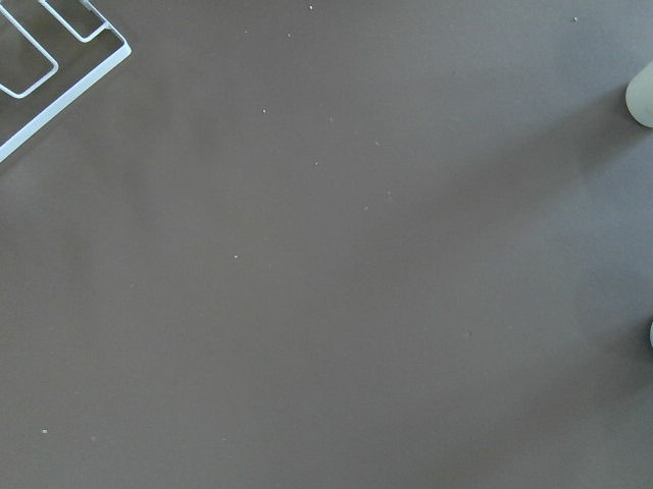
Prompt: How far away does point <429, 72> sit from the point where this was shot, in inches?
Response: Approx. 17.4in

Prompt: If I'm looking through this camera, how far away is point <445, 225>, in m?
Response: Approx. 0.426m

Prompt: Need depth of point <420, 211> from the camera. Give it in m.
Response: Approx. 0.425m

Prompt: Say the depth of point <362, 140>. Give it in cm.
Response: Approx. 42.8cm

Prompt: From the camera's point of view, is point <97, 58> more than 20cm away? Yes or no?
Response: Yes

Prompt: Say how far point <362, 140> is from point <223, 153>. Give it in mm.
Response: Approx. 124mm

